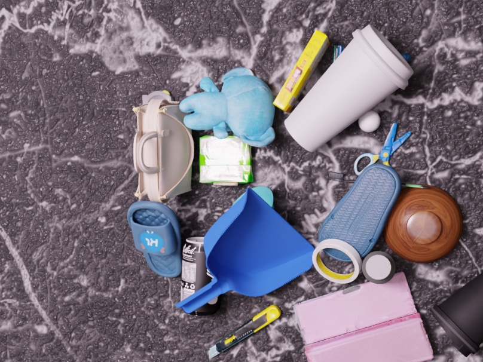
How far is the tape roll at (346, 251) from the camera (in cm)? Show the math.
Edges: (311, 261), (361, 261)
Physical size parallel to the image plane ~ 9.5 cm
Size in pixels = 361 - 311 = 50 px
Focal length ~ 550 px
Distance = focal length * physical size / size in pixels = 550 * 9.5 / 50 = 104.5 cm
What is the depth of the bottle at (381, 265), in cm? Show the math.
Edges: (362, 267), (395, 267)
Physical size parallel to the image plane ~ 6.2 cm
Size in pixels = 395 - 362 = 33 px
Distance = focal length * physical size / size in pixels = 550 * 6.2 / 33 = 103.3 cm
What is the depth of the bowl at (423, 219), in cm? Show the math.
Edges: (385, 227), (462, 227)
Physical size parallel to the image plane ~ 14.0 cm
Size in pixels = 462 - 385 = 77 px
Distance = focal length * physical size / size in pixels = 550 * 14.0 / 77 = 100.0 cm
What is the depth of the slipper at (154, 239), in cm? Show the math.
Edges: (151, 201), (160, 275)
Physical size parallel to the image plane ~ 14.6 cm
Size in pixels = sqrt((160 - 151)**2 + (275 - 201)**2) = 75 px
Distance = focal length * physical size / size in pixels = 550 * 14.6 / 75 = 107.1 cm
